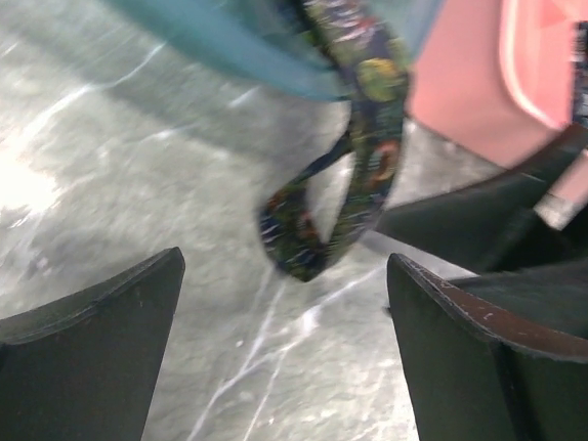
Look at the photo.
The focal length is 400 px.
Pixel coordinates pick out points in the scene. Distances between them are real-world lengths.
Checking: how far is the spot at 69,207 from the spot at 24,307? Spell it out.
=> Forty-four millimetres
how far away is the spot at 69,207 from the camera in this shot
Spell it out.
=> One hundred seventy-one millimetres
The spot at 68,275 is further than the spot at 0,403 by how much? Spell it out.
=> One hundred eight millimetres
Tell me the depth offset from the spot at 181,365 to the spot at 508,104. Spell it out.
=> Thirty-four millimetres
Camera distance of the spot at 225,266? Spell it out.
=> Two hundred eleven millimetres
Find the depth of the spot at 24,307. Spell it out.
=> One hundred sixty-one millimetres
